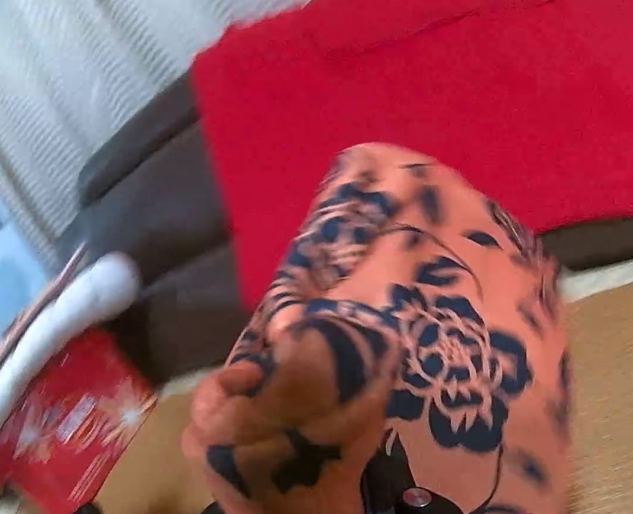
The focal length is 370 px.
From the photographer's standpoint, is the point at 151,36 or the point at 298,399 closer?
the point at 298,399

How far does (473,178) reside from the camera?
0.422 meters

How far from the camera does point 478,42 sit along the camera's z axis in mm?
379

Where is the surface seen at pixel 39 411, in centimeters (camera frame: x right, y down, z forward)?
(-43.6, 21.4, 40.7)

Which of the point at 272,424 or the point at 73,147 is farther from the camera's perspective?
the point at 73,147

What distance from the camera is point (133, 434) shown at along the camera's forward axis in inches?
21.47

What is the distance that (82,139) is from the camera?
2.818ft

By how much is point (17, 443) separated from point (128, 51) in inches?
35.69

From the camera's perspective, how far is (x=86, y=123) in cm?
83.6

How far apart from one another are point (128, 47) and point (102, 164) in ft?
1.273

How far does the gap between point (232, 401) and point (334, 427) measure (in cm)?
1.8

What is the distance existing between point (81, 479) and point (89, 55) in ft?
3.270

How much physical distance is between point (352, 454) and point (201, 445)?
2.8cm

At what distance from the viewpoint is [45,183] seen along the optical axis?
3.002 feet

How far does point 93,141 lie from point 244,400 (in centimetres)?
108.6

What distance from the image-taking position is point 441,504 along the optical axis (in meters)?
0.066

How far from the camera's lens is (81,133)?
2.784ft

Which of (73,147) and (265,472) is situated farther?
(73,147)

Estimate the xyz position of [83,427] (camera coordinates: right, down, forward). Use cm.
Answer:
(-39.8, 26.4, 47.1)

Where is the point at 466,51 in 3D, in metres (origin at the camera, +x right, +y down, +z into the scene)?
(0.186, -0.274, 0.389)

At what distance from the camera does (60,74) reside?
74.4cm
